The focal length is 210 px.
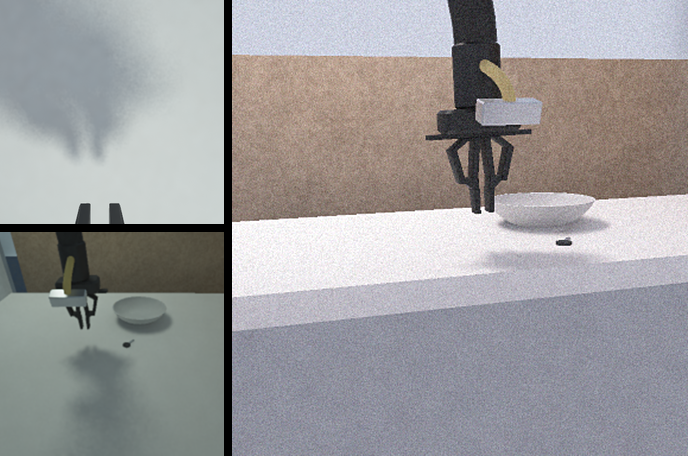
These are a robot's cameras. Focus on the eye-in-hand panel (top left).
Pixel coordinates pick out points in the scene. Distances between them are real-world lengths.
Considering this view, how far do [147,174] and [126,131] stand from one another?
4.1cm

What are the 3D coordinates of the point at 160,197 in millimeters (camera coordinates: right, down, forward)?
(41, 72, 177)

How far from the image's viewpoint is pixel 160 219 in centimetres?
18.2

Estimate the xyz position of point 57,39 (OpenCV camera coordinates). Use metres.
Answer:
(-0.038, -0.051, 0.144)

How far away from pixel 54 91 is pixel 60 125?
0.03m

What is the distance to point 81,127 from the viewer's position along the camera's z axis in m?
0.16

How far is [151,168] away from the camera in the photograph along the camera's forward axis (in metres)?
0.17

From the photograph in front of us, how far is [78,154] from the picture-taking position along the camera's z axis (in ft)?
0.54

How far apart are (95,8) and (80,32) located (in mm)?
18

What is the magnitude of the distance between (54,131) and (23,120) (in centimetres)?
2.5

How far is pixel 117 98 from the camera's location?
15.5 cm

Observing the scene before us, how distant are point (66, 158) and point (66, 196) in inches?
1.36

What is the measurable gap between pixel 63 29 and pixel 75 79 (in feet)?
0.11

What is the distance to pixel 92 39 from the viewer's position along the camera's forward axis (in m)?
0.14

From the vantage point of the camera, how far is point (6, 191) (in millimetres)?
173

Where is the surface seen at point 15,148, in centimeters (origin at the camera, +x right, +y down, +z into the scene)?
(-7.7, 2.9, 16.3)

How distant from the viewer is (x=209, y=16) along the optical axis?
143mm

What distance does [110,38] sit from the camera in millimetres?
145
